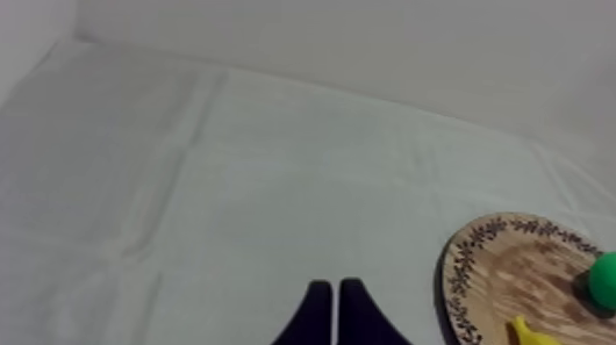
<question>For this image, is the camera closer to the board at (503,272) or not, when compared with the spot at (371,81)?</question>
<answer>Yes.</answer>
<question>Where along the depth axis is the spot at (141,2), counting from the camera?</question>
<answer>Roughly 63 cm from the viewpoint.</answer>
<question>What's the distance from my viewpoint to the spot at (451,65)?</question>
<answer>It's 68 cm away.</answer>
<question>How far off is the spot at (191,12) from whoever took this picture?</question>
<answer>Its depth is about 64 cm.</answer>
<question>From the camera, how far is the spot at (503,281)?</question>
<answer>Maybe 41 cm.</answer>
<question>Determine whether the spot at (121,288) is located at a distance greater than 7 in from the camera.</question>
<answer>Yes.</answer>
